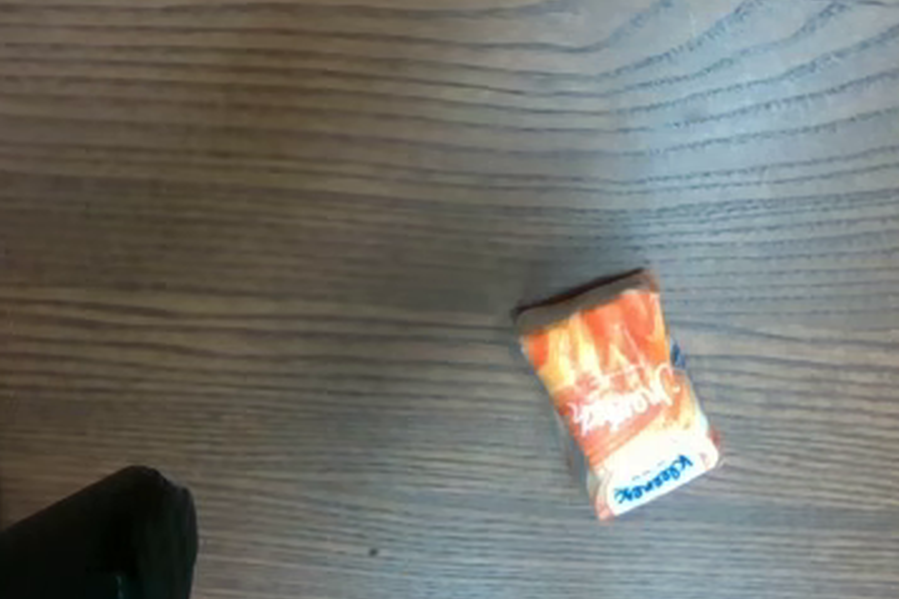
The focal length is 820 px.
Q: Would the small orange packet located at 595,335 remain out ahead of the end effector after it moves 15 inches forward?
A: No.
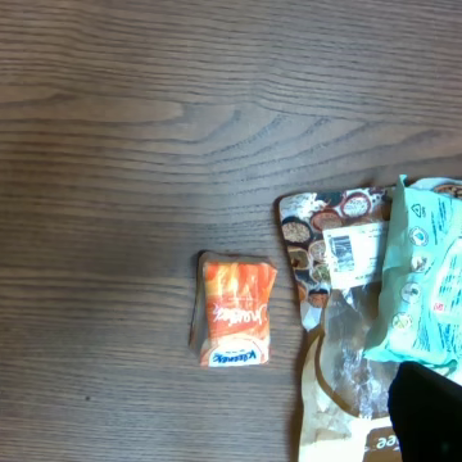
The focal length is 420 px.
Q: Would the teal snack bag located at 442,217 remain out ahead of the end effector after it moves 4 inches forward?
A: Yes.
